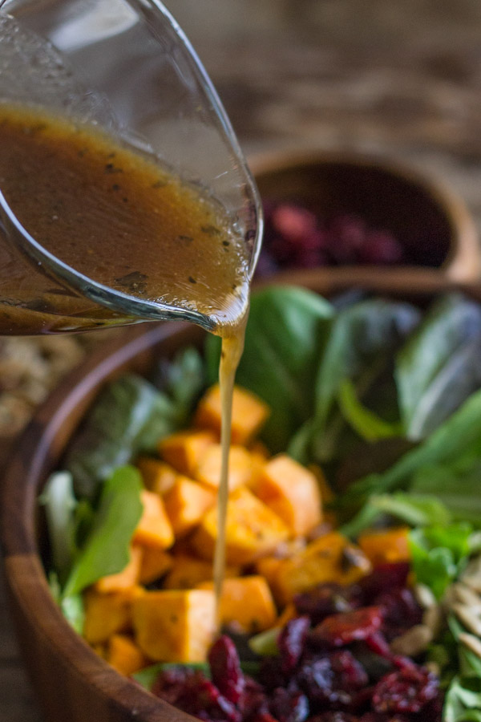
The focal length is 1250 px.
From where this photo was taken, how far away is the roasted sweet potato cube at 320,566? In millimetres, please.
311 millimetres
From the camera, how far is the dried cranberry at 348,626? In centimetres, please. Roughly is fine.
28 centimetres
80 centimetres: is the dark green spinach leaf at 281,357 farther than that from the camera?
No
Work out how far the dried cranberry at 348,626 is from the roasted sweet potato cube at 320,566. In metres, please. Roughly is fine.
0.03 metres
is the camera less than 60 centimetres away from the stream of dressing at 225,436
Yes
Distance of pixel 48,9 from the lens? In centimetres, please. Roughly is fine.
29 centimetres
